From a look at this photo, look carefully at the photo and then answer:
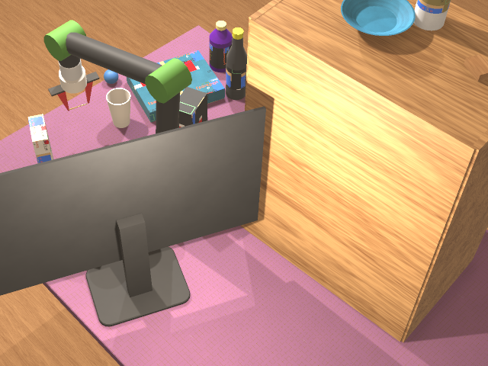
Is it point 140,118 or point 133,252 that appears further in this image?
point 140,118

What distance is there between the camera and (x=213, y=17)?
3967 millimetres

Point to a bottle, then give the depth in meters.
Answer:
(219,46), 2.276 meters

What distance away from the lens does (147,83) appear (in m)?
1.683

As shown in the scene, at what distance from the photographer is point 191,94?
81.19 inches

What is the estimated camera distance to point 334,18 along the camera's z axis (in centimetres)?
149.4

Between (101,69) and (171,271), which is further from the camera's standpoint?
(101,69)

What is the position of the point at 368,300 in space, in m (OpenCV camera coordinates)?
(0.283, 0.266, 1.782)

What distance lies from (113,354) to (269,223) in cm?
47.4

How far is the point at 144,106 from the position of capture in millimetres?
2212

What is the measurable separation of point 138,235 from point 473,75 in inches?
29.59

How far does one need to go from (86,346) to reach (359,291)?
133.1 centimetres

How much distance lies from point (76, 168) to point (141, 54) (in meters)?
2.371

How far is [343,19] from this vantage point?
149.3 cm

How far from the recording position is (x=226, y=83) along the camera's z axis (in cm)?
226.2

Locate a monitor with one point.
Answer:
(130, 212)

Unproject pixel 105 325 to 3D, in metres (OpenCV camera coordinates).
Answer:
(-0.317, 0.327, 1.794)

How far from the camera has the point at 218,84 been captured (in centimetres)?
226.1

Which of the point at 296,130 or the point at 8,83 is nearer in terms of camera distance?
the point at 296,130
